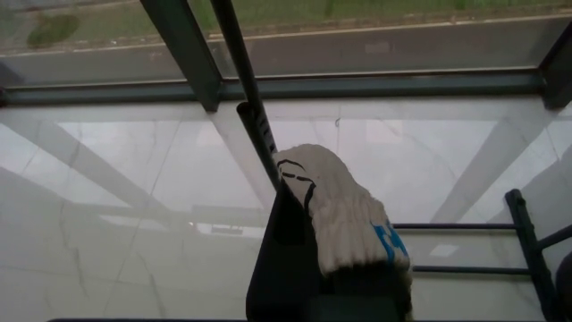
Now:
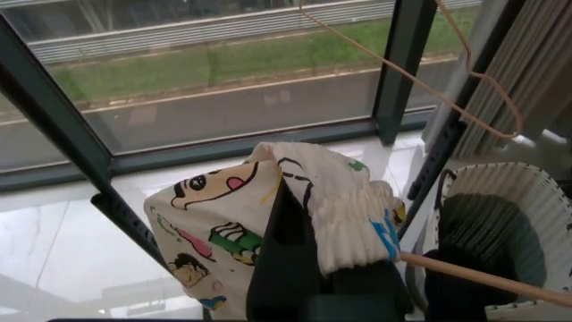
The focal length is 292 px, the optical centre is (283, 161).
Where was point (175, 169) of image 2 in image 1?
[282, 103]
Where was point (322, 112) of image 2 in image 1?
[469, 55]
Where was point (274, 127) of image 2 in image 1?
[401, 68]
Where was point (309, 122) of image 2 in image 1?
[447, 68]
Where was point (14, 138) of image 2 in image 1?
[140, 51]
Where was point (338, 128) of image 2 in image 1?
[485, 78]
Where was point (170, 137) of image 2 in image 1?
[282, 66]
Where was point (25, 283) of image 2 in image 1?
[143, 188]
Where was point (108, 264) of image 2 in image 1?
[211, 186]
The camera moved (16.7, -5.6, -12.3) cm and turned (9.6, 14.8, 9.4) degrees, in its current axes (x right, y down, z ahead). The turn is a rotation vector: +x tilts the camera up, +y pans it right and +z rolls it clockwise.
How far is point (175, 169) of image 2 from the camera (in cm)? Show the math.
Match in image 1: (282, 103)
Lens distortion: small
Without the rotation = (282, 103) rotated by (-9.6, -14.8, -9.4) degrees = (200, 159)
Shift in x = 200 - 175 = 25 px
Pixels from centre = 200 - 283 = -83 px
Depth = (focal length * move right - pixels from centre * move ahead) / shift = (292 * 16.7 - (-83) * (-12.3)) / 25 = (4876.4 - 1020.9) / 25 = 3855.5 / 25 = 154.2 cm
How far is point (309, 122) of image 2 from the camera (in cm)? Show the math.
Match in image 1: (447, 68)
Lens distortion: small
Without the rotation = (447, 68) rotated by (-9.6, -14.8, -9.4) degrees = (344, 109)
Shift in x = 344 - 309 = 35 px
Pixels from centre = 344 - 283 = 61 px
Depth = (focal length * move right - pixels from centre * move ahead) / shift = (292 * 16.7 - 61 * (-12.3)) / 35 = (4876.4 - (-750.3)) / 35 = 5626.7 / 35 = 160.8 cm
